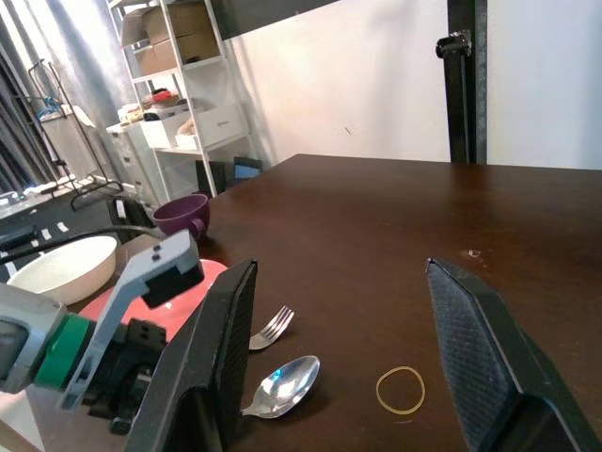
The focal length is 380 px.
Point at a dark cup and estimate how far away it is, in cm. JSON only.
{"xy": [181, 218], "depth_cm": 58.1}
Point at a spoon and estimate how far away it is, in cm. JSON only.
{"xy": [283, 390], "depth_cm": 31.2}
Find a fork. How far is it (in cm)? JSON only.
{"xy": [260, 341], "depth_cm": 38.0}
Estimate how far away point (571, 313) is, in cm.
31.9
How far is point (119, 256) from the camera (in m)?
0.639
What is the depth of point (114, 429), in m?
0.254
